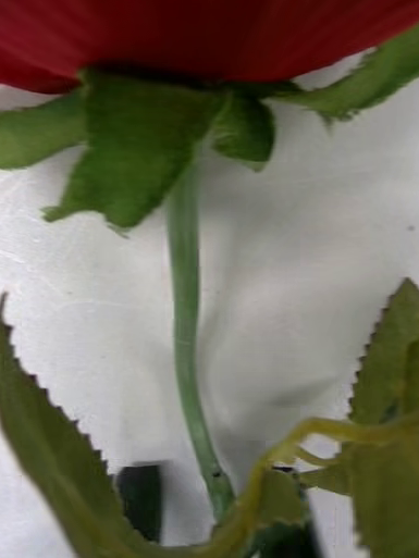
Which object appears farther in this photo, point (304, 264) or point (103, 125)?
point (304, 264)

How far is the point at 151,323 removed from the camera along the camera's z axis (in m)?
0.10

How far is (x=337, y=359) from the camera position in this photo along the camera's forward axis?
101mm

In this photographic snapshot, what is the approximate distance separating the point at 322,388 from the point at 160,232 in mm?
53

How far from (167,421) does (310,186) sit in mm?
63

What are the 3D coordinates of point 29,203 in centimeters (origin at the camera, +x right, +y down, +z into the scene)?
(-3.8, -1.6, 8.9)

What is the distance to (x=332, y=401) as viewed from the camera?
0.10m

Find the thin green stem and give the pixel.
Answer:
(185,355)

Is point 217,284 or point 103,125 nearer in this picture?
point 103,125

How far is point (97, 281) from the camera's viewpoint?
93 mm

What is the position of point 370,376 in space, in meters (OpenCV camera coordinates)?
(0.036, 0.022, 0.094)

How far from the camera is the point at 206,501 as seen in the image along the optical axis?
4.18 inches

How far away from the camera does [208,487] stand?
10.3cm

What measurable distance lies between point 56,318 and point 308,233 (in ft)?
0.19

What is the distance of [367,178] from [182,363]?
5.8cm

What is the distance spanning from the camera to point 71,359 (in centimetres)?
9.7

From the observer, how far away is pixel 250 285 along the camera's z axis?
9.6 centimetres
